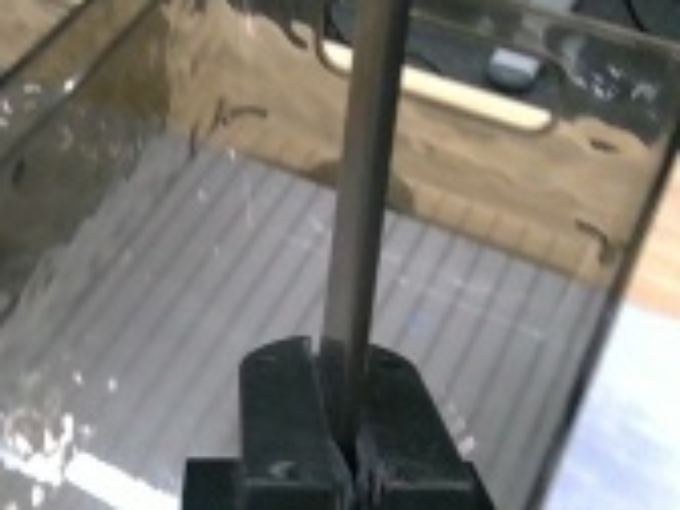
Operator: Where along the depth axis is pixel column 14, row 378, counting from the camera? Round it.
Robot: 26 cm
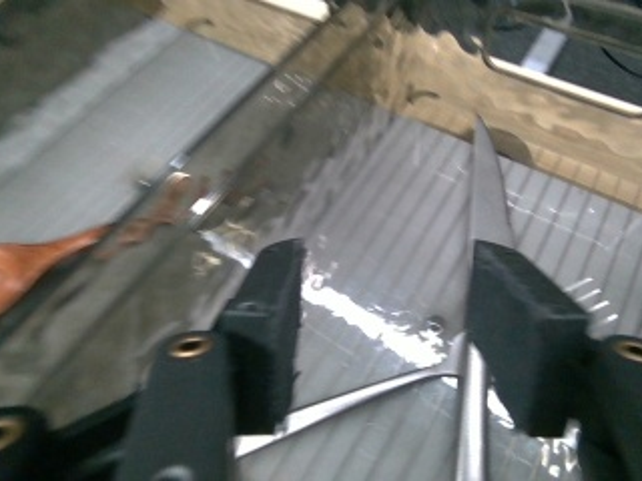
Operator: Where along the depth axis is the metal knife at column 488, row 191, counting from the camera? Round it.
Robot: 22 cm
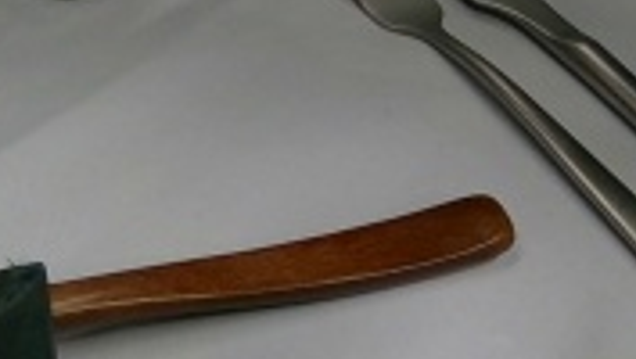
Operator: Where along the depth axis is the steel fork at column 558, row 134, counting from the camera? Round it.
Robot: 20 cm
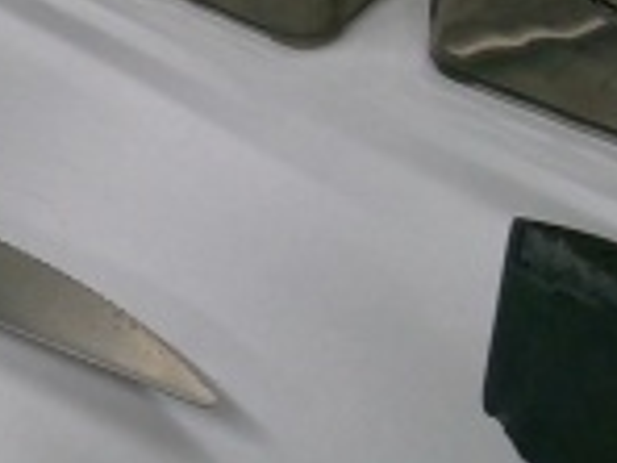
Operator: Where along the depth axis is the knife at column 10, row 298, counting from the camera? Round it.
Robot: 18 cm
